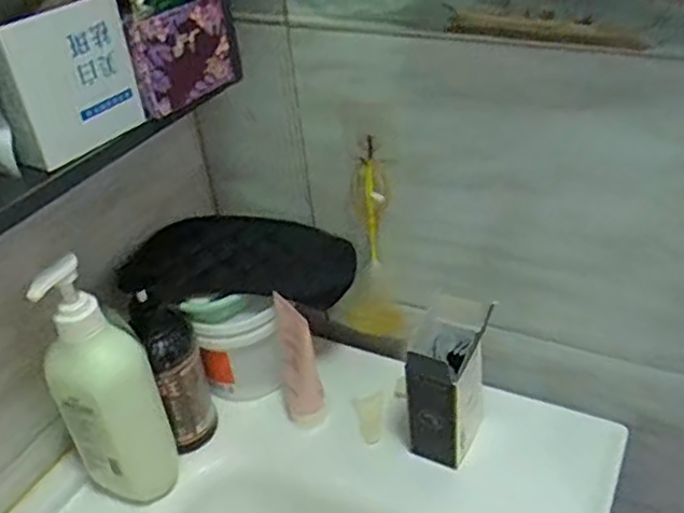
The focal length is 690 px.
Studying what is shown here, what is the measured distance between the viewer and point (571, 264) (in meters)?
0.648

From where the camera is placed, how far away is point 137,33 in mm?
494

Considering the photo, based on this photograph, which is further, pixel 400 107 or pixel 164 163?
pixel 164 163

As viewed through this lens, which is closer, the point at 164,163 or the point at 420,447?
the point at 420,447

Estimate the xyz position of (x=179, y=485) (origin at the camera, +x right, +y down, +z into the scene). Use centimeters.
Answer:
(-15.9, 22.4, 67.7)

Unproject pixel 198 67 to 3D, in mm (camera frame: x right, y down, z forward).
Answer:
(-112, -148, 546)

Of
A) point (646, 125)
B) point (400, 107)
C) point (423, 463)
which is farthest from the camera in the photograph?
point (423, 463)

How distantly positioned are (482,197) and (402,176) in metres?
0.080

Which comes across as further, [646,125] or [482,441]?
[482,441]

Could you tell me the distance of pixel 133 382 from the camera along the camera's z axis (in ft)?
1.963

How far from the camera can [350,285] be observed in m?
0.756

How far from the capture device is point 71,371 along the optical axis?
1.862 ft

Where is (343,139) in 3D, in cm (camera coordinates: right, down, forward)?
(0.1, -11.5, 68.2)

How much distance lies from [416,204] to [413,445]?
0.784ft

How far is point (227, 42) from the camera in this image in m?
0.565

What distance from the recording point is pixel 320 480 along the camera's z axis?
2.248 feet

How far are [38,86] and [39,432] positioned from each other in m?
0.342

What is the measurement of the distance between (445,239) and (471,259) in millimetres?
33

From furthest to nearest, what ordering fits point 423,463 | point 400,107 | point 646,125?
point 423,463 → point 400,107 → point 646,125

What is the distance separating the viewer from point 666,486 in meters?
0.745

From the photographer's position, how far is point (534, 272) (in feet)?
2.206

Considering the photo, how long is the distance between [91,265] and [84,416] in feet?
0.523

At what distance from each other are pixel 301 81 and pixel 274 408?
0.341 m
